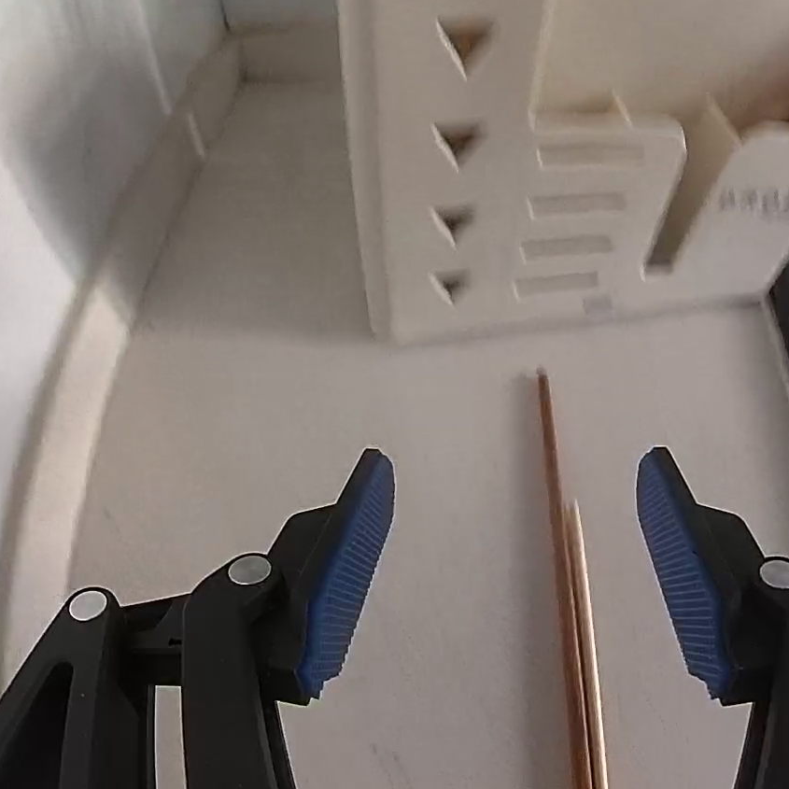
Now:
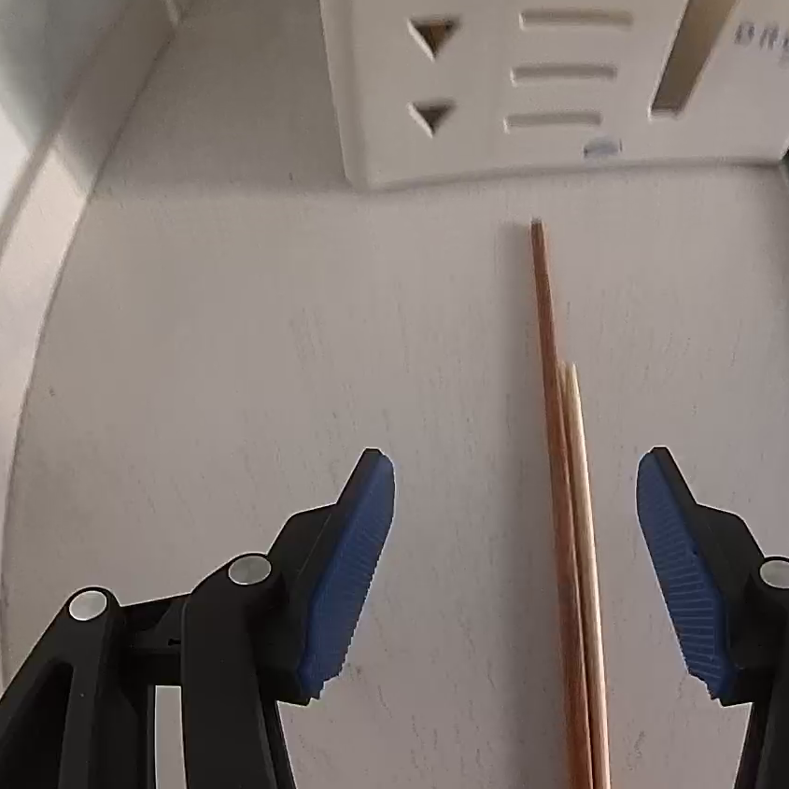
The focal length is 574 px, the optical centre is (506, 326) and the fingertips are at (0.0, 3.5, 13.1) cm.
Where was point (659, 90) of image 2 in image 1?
[651, 253]
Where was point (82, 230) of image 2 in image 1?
[125, 365]
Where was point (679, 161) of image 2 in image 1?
[669, 308]
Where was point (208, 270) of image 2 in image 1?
[250, 412]
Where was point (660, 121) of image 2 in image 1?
[652, 279]
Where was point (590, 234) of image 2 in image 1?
[590, 381]
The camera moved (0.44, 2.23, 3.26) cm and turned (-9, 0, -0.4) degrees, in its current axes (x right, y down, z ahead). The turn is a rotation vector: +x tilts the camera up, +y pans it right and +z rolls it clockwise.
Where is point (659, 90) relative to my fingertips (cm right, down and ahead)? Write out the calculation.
Same point in image 1: (651, 253)
Lens distortion: too large to triangulate
Depth by eye: about 21.5 cm
Right of the camera: about 6.3 cm
Down from the camera: about -9.7 cm
From the fingertips = (right, down, depth) - fingertips = (6.3, -9.7, 21.5) - (0.0, 3.5, 13.1) = (6.3, -13.2, 8.4) cm
Between the fingers? no
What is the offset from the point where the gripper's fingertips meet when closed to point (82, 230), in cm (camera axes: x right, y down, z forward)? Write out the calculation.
Same point in image 1: (125, 365)
Lens distortion: too large to triangulate
Depth by eye: about 20.7 cm
Right of the camera: about -19.4 cm
Down from the camera: about -4.4 cm
From the fingertips = (right, down, depth) - fingertips = (-19.4, -4.4, 20.7) - (0.0, 3.5, 13.1) = (-19.4, -7.9, 7.6) cm
Between the fingers? no
